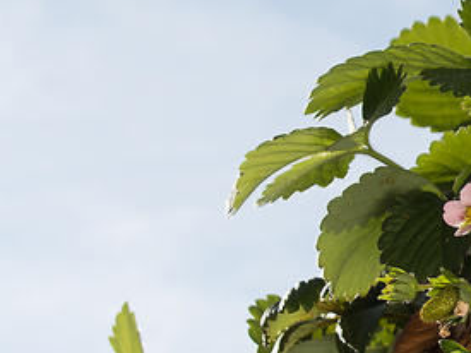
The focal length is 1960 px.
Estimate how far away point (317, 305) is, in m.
0.804
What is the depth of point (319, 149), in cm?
78.9
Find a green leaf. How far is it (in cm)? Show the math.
Pixel: (394, 55)
Edge pixels: (305, 107), (459, 28)
Span in the image = √((459 − 305)² + (107 − 28)²) = 173 px
True span ≈ 7.0 cm
Depth = focal length × true span ÷ span in the image = 1960 × 7.0 ÷ 173 = 79.3 cm
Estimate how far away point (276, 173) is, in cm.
79.8
